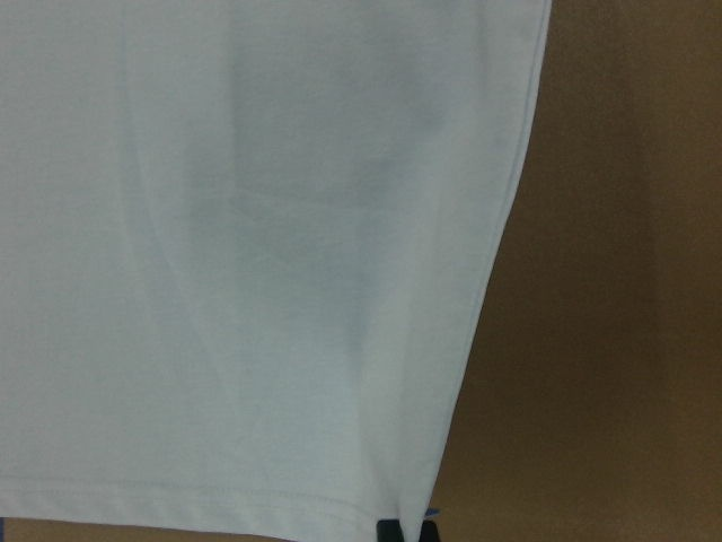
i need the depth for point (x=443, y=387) 8.1 inches
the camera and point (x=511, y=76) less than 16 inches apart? yes
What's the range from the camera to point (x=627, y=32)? 7.9 inches
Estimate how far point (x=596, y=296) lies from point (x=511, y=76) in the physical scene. 3.6 inches
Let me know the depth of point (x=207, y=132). 9.0 inches
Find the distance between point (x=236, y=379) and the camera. 8.9 inches
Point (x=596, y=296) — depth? 8.0 inches
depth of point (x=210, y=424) 9.0 inches
